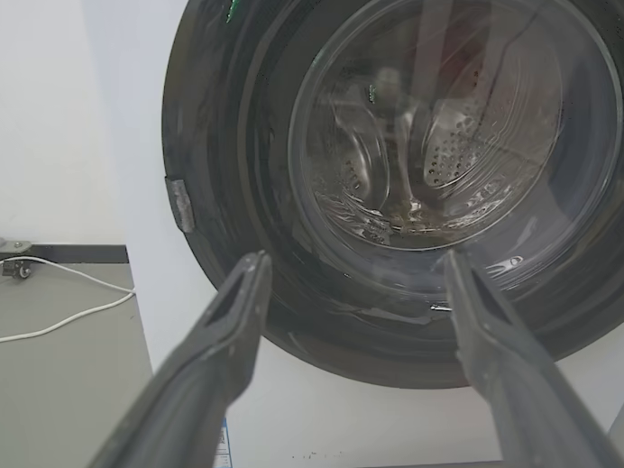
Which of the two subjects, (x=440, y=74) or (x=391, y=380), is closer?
(x=440, y=74)

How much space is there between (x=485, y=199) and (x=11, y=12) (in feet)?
3.206

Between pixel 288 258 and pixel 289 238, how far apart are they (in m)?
0.019

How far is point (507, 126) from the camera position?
0.425m

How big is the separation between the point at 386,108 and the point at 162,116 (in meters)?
0.195

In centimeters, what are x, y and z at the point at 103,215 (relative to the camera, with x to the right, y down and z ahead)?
(-51.3, -4.4, 116.2)

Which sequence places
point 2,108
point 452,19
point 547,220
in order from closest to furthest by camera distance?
point 452,19 < point 547,220 < point 2,108

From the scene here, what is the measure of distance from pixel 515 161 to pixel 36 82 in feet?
3.244

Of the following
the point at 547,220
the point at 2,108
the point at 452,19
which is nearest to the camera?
the point at 452,19

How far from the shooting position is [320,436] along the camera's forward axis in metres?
0.594

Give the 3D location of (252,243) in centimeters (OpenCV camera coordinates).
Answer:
(-5.4, 0.9, 41.6)

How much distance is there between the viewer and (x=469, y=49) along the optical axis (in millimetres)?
381

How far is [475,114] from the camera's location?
1.377ft

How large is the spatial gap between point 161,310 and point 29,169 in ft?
2.685

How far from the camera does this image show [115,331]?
0.976m

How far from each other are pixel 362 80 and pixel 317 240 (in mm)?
157

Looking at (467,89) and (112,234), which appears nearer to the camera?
(467,89)

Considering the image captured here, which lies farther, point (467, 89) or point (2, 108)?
point (2, 108)

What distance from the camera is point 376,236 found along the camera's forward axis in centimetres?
47.7

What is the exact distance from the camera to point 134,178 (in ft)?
1.342

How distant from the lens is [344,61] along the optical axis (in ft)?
1.233

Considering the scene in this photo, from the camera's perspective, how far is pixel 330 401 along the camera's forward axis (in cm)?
56.0

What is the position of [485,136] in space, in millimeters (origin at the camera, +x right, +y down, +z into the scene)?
(175, -99, 432)
